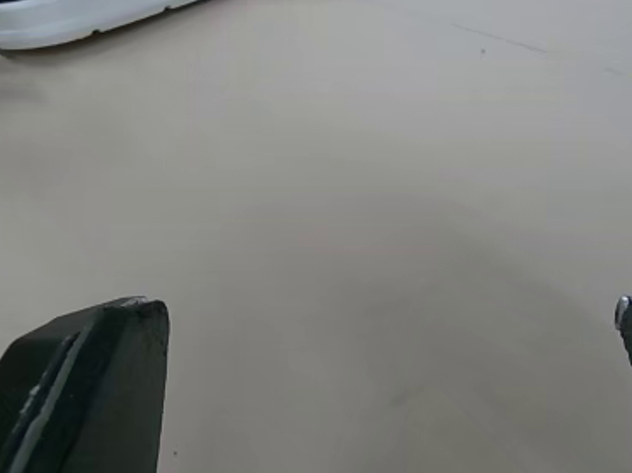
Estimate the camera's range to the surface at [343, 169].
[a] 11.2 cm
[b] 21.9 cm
b
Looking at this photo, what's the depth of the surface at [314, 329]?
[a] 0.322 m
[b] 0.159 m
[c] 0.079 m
b
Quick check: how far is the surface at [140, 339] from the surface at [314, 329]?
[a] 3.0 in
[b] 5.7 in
a
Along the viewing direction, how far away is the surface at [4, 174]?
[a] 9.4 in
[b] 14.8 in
a
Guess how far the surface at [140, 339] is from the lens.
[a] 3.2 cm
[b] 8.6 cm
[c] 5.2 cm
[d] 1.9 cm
b
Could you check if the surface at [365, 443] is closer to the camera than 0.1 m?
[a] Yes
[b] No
b
